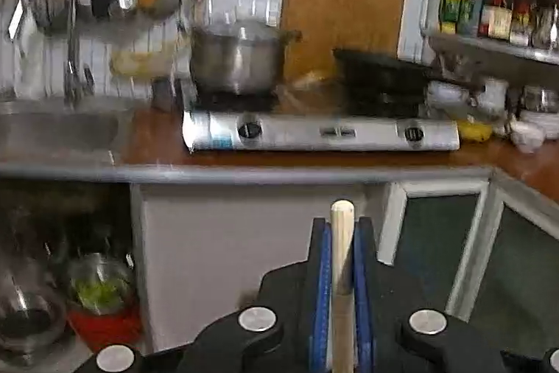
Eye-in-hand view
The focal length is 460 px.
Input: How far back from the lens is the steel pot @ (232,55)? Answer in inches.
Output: 41.8 inches
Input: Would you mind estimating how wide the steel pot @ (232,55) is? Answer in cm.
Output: 23.4 centimetres
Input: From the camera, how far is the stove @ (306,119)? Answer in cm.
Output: 106.3 centimetres
